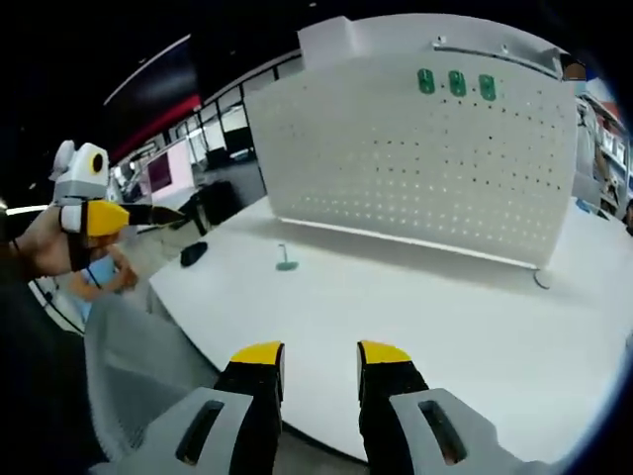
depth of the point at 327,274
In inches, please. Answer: 14.9 inches
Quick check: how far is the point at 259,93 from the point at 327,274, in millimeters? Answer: 441 millimeters
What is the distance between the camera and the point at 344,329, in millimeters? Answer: 275 millimeters
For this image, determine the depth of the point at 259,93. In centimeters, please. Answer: 38.6 centimeters
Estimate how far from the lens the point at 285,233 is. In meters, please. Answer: 0.534 meters
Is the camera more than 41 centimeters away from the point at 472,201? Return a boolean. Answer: False
